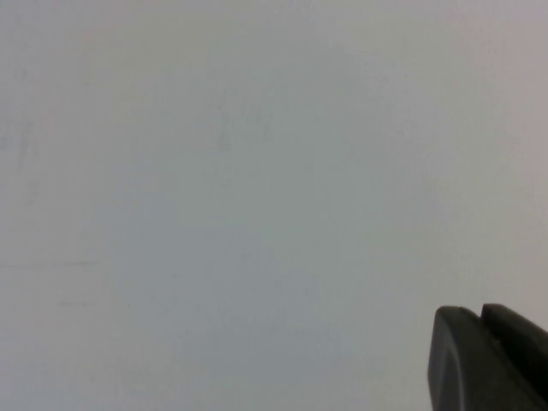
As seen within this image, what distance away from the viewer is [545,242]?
36.1 centimetres

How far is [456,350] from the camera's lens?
9.3 centimetres

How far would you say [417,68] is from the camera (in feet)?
1.228

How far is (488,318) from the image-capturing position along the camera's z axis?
10.5 cm

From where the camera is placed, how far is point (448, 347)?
0.102 m

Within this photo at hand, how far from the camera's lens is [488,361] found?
0.085 meters

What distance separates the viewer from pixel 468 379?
0.267 ft

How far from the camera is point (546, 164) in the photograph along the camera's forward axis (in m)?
0.363

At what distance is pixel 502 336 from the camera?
95mm
